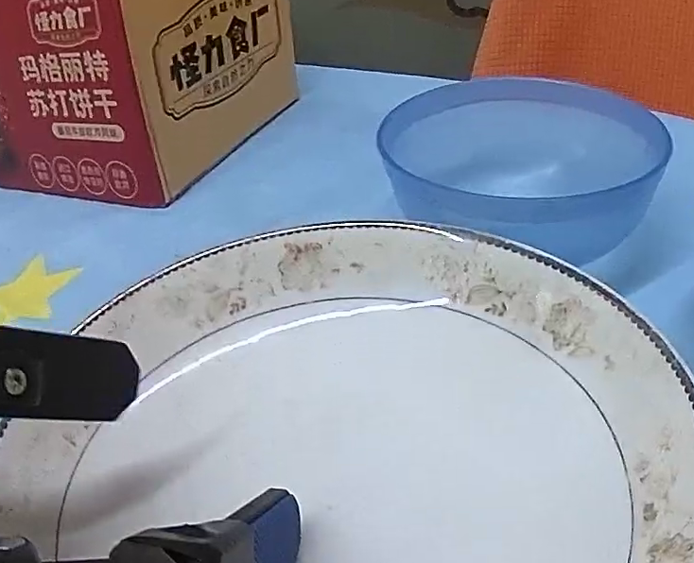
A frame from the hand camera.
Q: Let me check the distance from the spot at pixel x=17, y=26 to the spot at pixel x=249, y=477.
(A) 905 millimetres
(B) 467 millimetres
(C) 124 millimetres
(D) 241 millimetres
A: D
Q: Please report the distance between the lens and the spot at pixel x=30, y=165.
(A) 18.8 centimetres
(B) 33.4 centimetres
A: B
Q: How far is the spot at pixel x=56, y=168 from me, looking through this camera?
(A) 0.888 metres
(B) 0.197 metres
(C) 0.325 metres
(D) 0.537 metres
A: C
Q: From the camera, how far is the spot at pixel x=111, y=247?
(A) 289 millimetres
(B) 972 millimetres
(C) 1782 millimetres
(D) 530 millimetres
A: A
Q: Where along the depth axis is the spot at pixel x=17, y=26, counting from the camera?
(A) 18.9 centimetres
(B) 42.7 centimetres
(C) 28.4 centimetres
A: C
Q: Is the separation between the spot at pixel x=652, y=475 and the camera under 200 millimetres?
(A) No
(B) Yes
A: B
